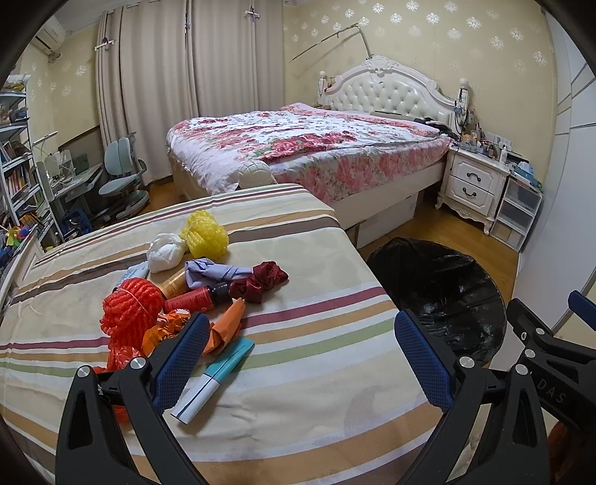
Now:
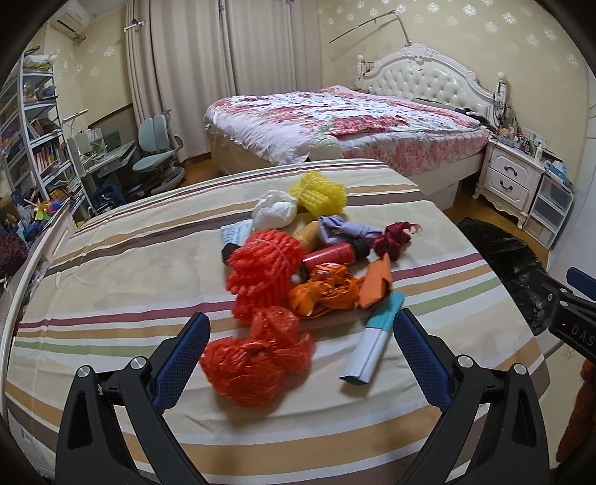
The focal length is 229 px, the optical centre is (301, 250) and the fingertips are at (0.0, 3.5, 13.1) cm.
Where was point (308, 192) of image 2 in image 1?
[190, 234]
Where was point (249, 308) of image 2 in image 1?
[114, 346]
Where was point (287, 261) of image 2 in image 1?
[143, 307]
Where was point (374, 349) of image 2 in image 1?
[199, 396]
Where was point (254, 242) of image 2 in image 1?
[117, 291]
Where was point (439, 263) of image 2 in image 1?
[313, 305]
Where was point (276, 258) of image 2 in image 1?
[129, 305]
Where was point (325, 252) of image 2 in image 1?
[185, 297]
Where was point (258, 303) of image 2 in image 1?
[120, 342]
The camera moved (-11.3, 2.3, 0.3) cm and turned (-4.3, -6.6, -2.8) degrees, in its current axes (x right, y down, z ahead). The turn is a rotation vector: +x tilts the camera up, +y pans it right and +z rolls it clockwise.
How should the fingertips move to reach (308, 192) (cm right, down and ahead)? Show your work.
Same point in image 1: (190, 234)
Lens distortion: too large to triangulate
Depth ~ 26.8 cm
Right of the camera ~ 0.9 cm
Down from the camera ~ -7.0 cm
From the fingertips = (right, down, depth) - fingertips = (0.9, -7.0, 26.8) - (0.0, 3.5, 13.1) = (0.9, -10.5, 13.7) cm
Between the fingers? no
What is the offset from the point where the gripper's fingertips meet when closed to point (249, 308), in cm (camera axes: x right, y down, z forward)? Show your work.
Same point in image 1: (114, 346)
Lens distortion: too large to triangulate
Depth ~ 15.3 cm
Right of the camera ~ -3.6 cm
Down from the camera ~ 4.0 cm
From the fingertips = (right, down, depth) - fingertips = (-3.6, 4.0, 15.3) - (0.0, 3.5, 13.1) = (-3.6, 0.5, 2.2) cm
Between the fingers? no
